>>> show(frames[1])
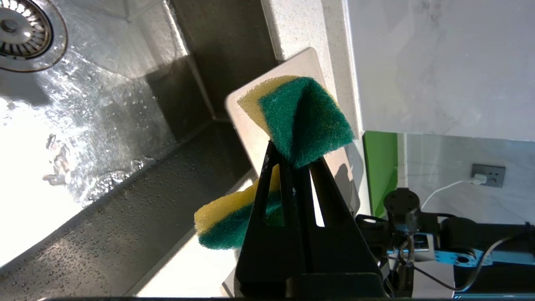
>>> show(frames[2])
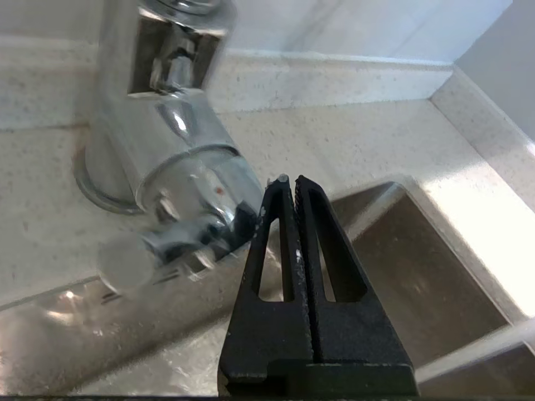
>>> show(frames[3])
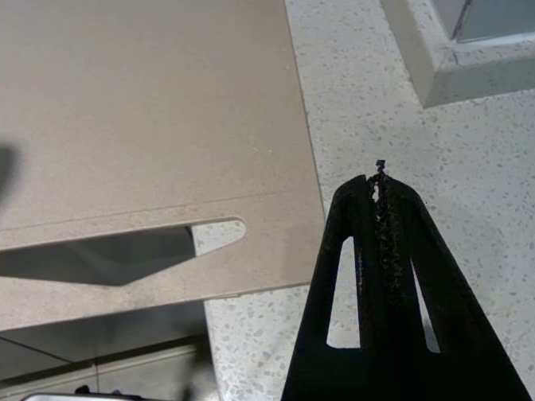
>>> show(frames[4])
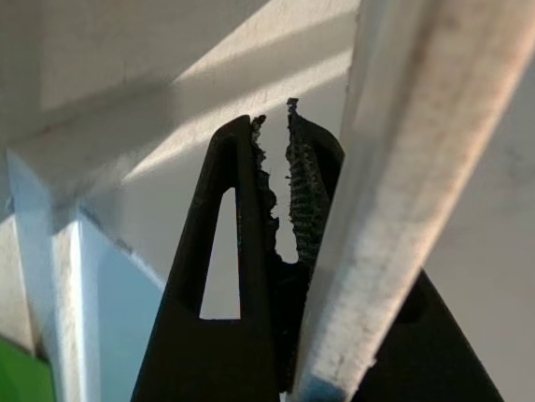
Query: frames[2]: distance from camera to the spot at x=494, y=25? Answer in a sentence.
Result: From where the picture was taken, the spot at x=494, y=25 is about 16.4 inches away.
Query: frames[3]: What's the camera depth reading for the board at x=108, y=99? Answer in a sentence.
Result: The board at x=108, y=99 lies at roughly 13.7 inches from the camera.
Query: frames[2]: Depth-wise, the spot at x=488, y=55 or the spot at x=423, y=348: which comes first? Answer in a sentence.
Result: Between the spot at x=423, y=348 and the spot at x=488, y=55, the nearer to the camera turns out to be the spot at x=423, y=348.
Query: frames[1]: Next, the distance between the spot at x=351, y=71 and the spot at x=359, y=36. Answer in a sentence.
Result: The straight-line distance between the spot at x=351, y=71 and the spot at x=359, y=36 is 2.7 inches.
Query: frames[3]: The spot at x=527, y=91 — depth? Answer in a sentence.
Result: The distance from the camera to the spot at x=527, y=91 is 13.2 inches.
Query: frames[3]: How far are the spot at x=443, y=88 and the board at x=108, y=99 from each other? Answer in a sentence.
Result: Measured point to point, the spot at x=443, y=88 and the board at x=108, y=99 are 8.6 inches apart.
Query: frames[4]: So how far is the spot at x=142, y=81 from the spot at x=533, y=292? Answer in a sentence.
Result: The segment joining the spot at x=142, y=81 and the spot at x=533, y=292 has a length of 9.4 inches.
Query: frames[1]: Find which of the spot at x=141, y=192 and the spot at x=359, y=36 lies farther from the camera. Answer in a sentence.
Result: Of the pair the spot at x=141, y=192 and the spot at x=359, y=36, the one farther out is the spot at x=359, y=36.
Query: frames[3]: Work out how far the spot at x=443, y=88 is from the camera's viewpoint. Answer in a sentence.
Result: The spot at x=443, y=88 appears at a camera distance of 12.5 inches.
